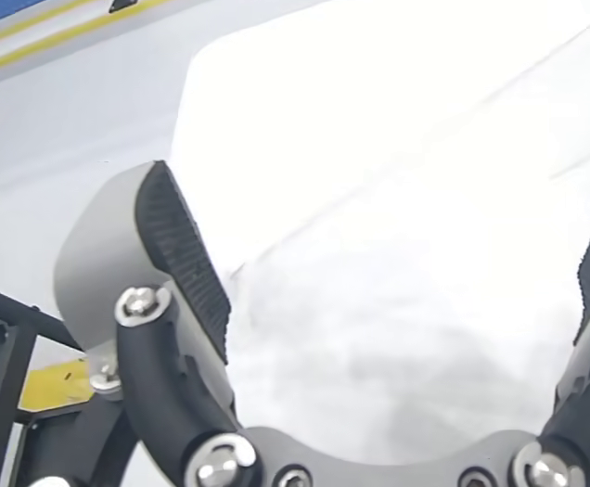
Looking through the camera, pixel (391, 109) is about 10.0 in away.
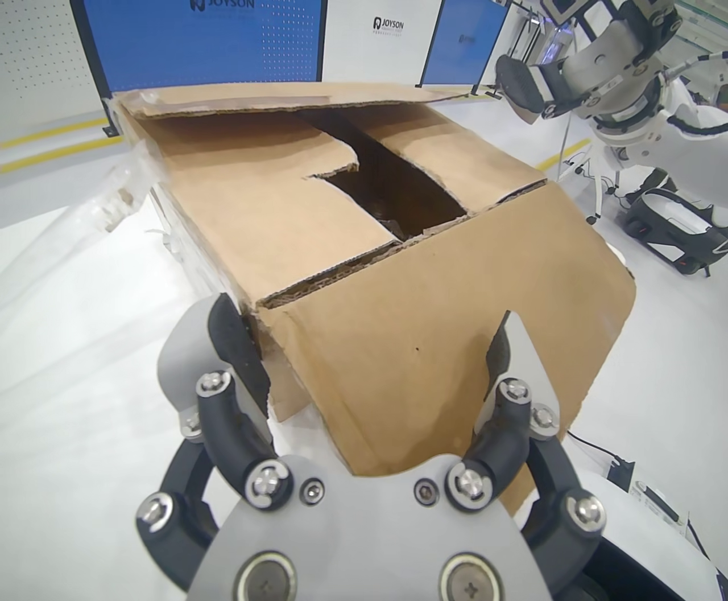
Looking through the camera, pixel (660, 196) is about 76.9 in away.
